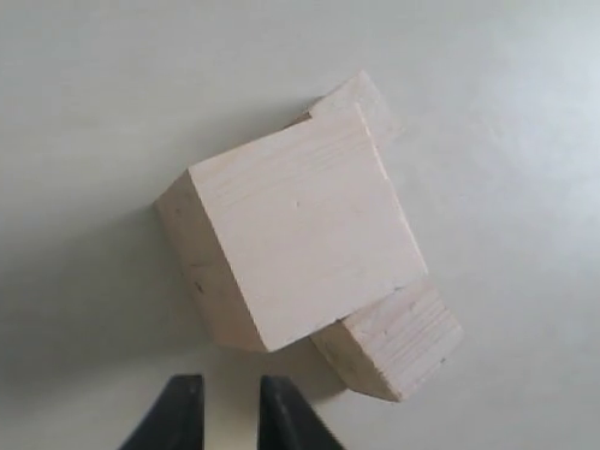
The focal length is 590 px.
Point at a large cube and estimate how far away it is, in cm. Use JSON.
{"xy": [286, 225], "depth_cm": 23.1}
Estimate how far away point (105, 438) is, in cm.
28.0
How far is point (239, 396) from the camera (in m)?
0.302
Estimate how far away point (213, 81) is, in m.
0.309
